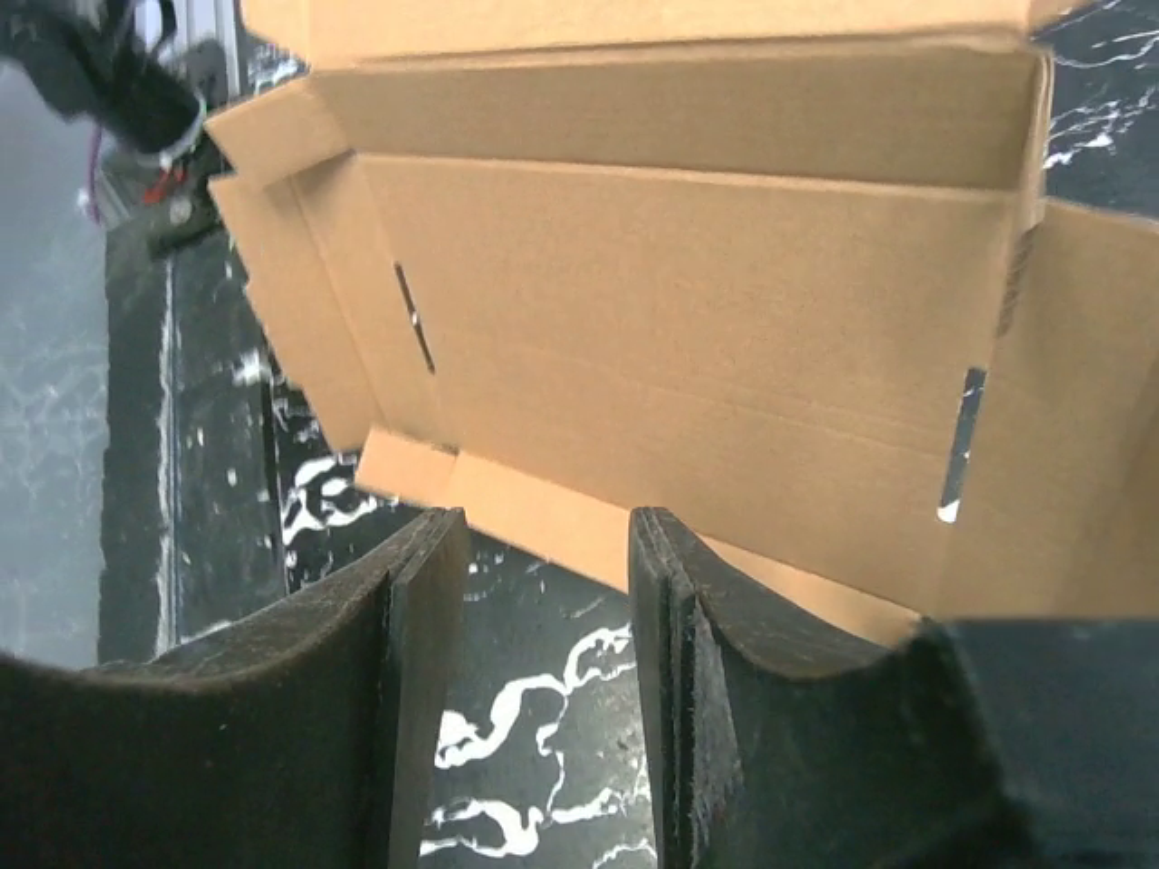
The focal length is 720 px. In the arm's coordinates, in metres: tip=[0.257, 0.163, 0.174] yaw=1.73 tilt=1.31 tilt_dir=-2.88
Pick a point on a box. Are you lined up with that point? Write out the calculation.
Box: pixel (593, 261)
Where the gripper would land if it went straight down: (688, 629)
Error right in the image: about 0.004 m
Error up in the image: about 0.083 m
Image right, in the arm's axes = (cos(yaw), sin(yaw)) = (cos(1.73), sin(1.73)) = (-0.159, 0.987)
Image up, in the arm's axes = (-sin(yaw), cos(yaw)) = (-0.987, -0.159)
Move = error right * image right + error up * image up = 0.004 * (-0.159, 0.987) + 0.083 * (-0.987, -0.159) = (-0.083, -0.009) m
Goal = tip + move = (0.257, 0.163) + (-0.083, -0.009) = (0.174, 0.154) m
Length of the move = sqrt((-0.083)^2 + (-0.009)^2) = 0.083 m
Lined up (within 0.02 m)? 0.083 >= 0.02, so no
